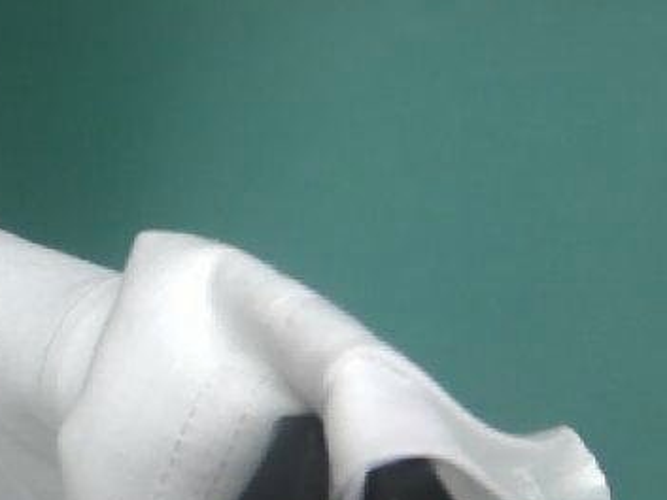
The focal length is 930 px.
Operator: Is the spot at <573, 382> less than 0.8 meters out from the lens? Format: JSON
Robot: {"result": true}
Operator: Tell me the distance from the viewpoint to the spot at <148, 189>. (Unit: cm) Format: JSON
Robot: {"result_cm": 35.8}
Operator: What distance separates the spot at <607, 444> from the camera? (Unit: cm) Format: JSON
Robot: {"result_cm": 33.1}
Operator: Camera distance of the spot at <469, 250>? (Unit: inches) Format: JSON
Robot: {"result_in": 13.8}
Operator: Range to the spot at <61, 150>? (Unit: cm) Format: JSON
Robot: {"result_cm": 36.2}
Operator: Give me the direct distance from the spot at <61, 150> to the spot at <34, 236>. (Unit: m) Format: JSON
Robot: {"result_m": 0.036}
